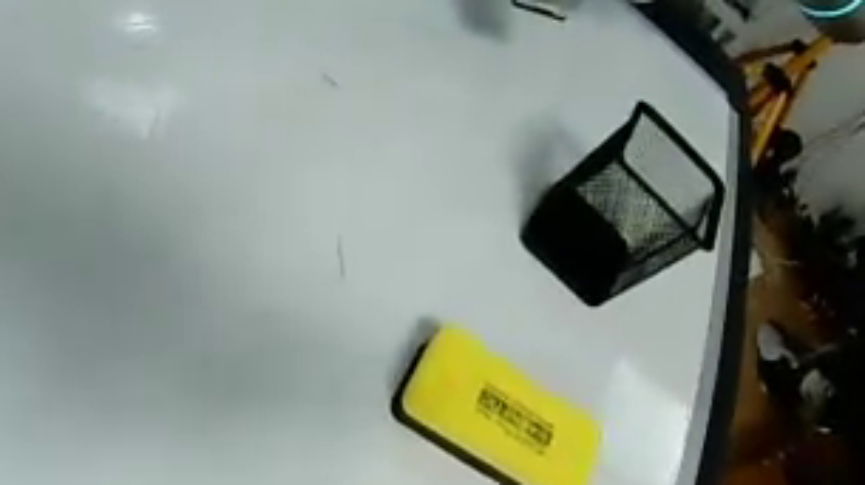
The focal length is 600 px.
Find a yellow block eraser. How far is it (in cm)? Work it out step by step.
Position in the image: (466, 398)
Edges: (476, 465), (529, 381)
Size in pixels = √((529 - 476)² + (465 - 381)²) = 99 px
Actual size ≈ 5.1 cm
Depth = focal length · actual size / size in pixels = 600 · 5.1 / 99 = 30.9 cm
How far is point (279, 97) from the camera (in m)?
0.33
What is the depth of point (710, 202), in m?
0.33
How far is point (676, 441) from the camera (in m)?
0.37
